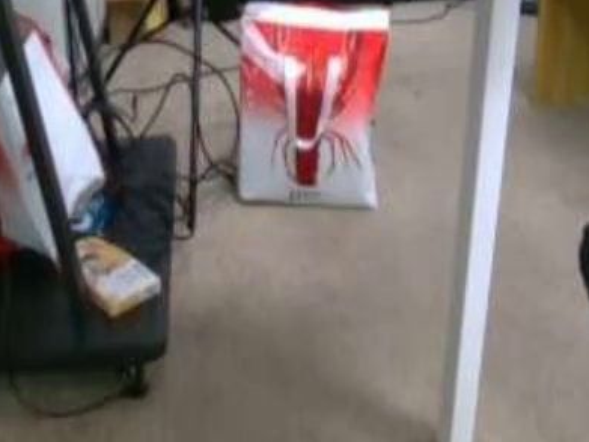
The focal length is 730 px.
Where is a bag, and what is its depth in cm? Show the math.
Position in the image: (311, 59)
Endpoints: (241, 100), (373, 108)
Size in the image = √((373 - 241)² + (108 - 100)²) = 132 px
Actual size ≈ 26.5 cm
Distance = focal length × actual size / size in the image = 730 × 26.5 / 132 = 146.6 cm
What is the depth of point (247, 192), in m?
1.566
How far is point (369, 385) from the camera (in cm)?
108.1
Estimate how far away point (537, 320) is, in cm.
118.1
